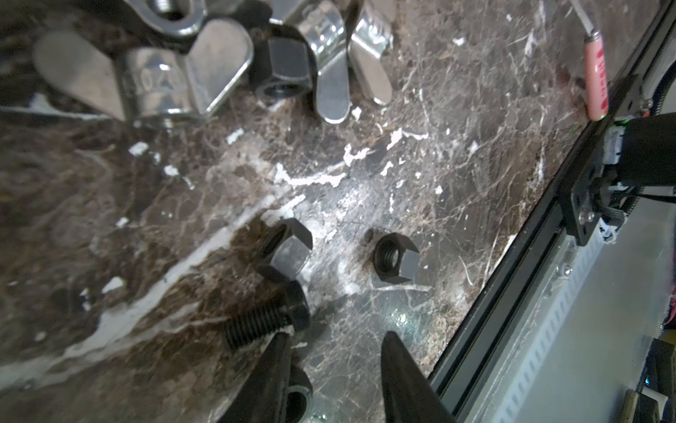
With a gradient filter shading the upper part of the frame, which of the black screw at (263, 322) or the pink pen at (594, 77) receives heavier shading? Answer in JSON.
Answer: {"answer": "the pink pen"}
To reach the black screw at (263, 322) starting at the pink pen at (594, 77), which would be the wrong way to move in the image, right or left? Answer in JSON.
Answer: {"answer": "right"}
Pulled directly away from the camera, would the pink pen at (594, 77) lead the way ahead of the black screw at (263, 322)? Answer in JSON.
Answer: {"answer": "yes"}
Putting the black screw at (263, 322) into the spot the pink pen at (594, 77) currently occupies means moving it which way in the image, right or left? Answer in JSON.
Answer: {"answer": "right"}
